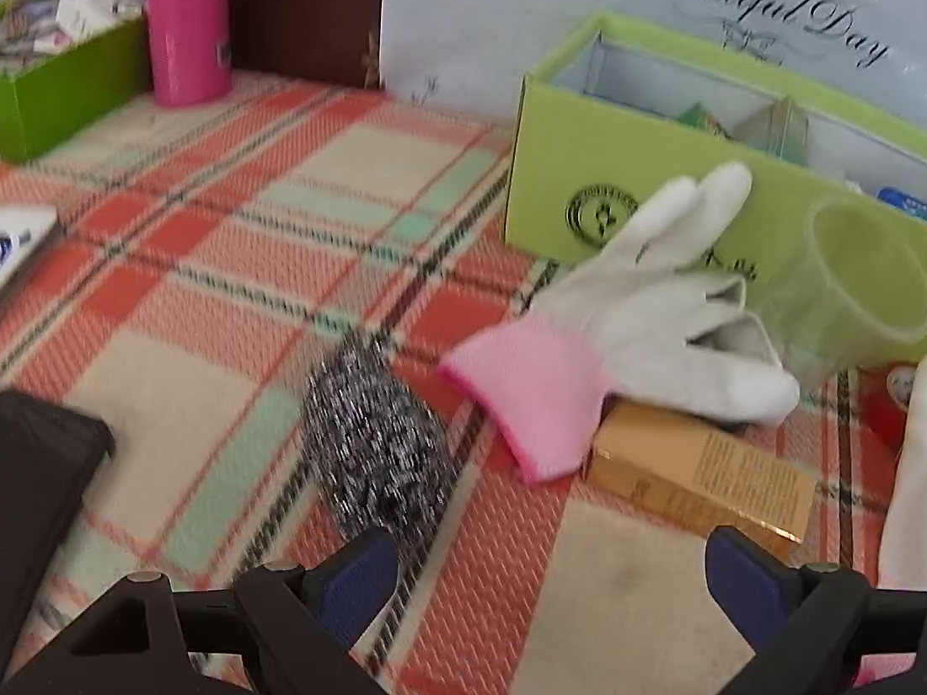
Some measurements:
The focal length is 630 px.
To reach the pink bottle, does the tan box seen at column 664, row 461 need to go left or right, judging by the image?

left

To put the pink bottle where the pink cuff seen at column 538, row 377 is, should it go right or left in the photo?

right

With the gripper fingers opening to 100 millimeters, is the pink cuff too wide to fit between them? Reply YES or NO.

NO.

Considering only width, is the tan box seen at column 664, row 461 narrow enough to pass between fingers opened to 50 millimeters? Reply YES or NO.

YES.

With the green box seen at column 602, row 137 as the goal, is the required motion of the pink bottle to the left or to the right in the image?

right

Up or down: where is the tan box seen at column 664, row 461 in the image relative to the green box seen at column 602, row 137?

down

